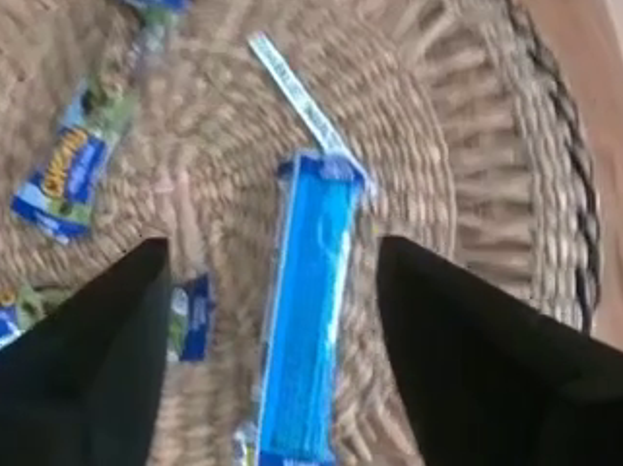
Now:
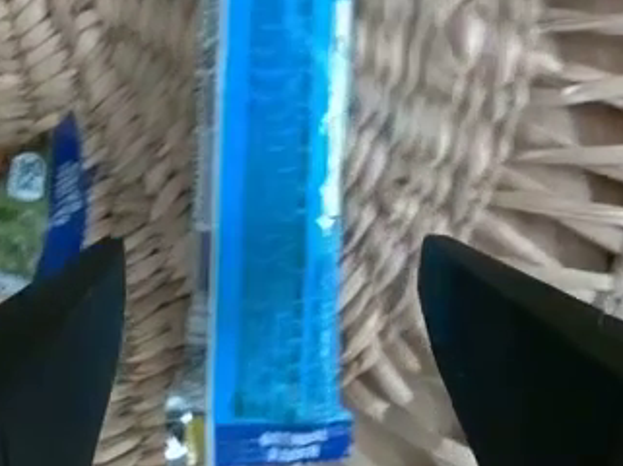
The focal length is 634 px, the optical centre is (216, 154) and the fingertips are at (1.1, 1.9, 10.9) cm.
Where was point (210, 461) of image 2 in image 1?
out of view
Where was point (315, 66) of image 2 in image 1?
[329, 266]
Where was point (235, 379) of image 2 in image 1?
[273, 426]
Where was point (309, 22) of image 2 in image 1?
[328, 242]
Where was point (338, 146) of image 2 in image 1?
[338, 306]
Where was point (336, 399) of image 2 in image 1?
[327, 445]
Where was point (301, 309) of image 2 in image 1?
[311, 389]
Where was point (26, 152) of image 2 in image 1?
[178, 288]
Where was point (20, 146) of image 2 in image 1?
[175, 285]
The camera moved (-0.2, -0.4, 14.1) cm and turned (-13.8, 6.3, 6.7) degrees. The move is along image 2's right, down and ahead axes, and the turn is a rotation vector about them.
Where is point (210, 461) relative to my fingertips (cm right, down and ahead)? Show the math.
Same point in image 1: out of view, so can't triangulate
Estimated depth ≈ 13.3 cm
Right of the camera = (x − centre x) × depth ÷ focal length = (210 − 216) × 13.3 ÷ 634 = -0.1 cm
Down from the camera = (y − centre y) × depth ÷ focal length = (461 − 154) × 13.3 ÷ 634 = 6.4 cm
From the fingertips = (right, down, depth) − fingertips = (-0.1, 6.4, 13.3) − (1.1, 1.9, 10.9) = (-1.2, 4.5, 2.4) cm
If I closed now, would that point be between the fingertips? no
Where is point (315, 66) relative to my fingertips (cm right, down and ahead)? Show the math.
Same point in image 1: (329, 266)
Lens distortion: small
Corrected for the turn = (329, 266) rotated by (13.8, -6.3, -6.7) degrees = (260, 102)
Disparity in x = 260 − 315 = -55 px
Pixels from centre = 260 − 216 = 44 px
Depth = (focal length × move right − pixels from centre × move ahead) ÷ disparity = (634 × (-0.2) − 44 × 14.1) ÷ (-55) = (-126.8 − 620.4) ÷ (-55) = -747.2 ÷ (-55) = 13.6 cm
Right of the camera = (x − centre x) × depth ÷ focal length = (315 − 216) × 13.6 ÷ 634 = 2.1 cm
Down from the camera = (y − centre y) × depth ÷ focal length = (66 − 154) × 13.6 ÷ 634 = -1.9 cm
From the fingertips = (right, down, depth) − fingertips = (2.1, -1.9, 13.6) − (1.1, 1.9, 10.9) = (1.0, -3.8, 2.7) cm
If I closed now, would that point be between the fingertips? no
